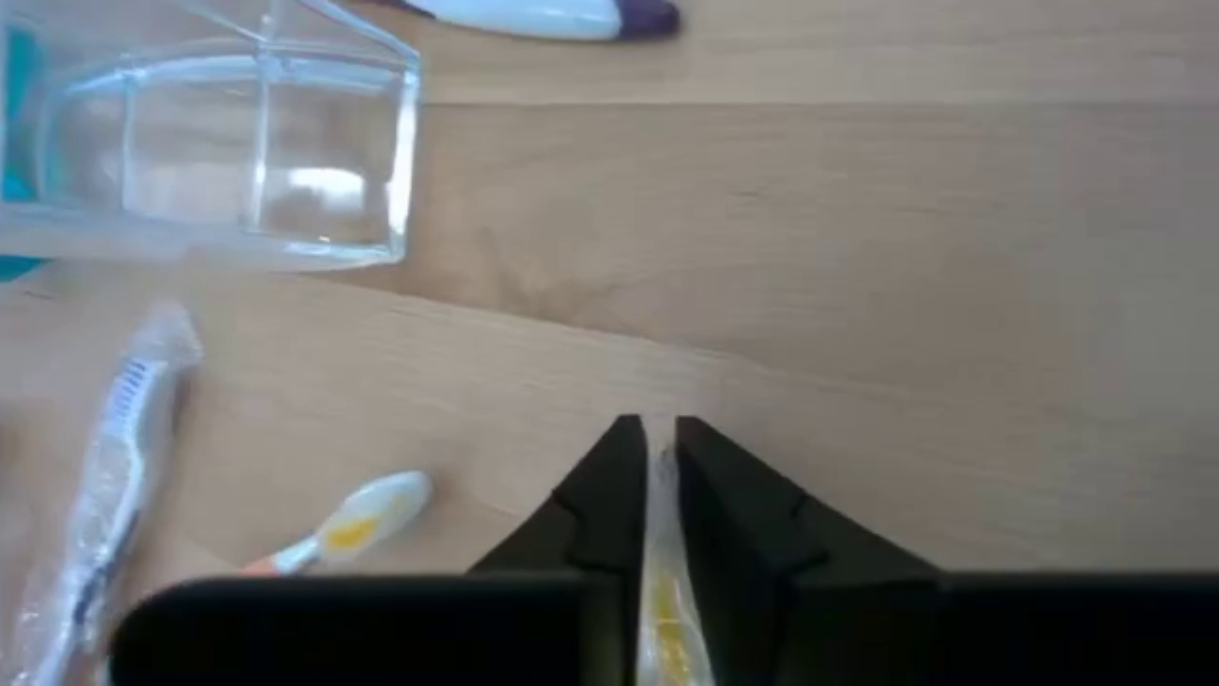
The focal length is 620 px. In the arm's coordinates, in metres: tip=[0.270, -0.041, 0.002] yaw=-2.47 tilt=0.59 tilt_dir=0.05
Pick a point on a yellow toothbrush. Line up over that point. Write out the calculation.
Yellow toothbrush: pixel (383, 505)
Where the gripper would land: (695, 431)
Offset right in the picture ≈ -0.071 m
Offset up in the picture ≈ -0.022 m
Picture right, in the arm's axes = (cos(yaw), sin(yaw)) = (cos(-2.47), sin(-2.47)) = (-0.783, -0.622)
Picture up, in the arm's axes = (-sin(yaw), cos(yaw)) = (0.622, -0.783)
Move = offset right · picture right + offset up · picture up = -0.071 · (-0.783, -0.622) + (-0.022) · (0.622, -0.783) = (0.042, 0.061) m
New position = tip + move = (0.270, -0.041) + (0.042, 0.061) = (0.312, 0.020) m
Length of the move = √(0.042² + 0.061²) = 0.074 m
Lined up before the move (within 0.02 m)? 0.074 ≥ 0.02, so no
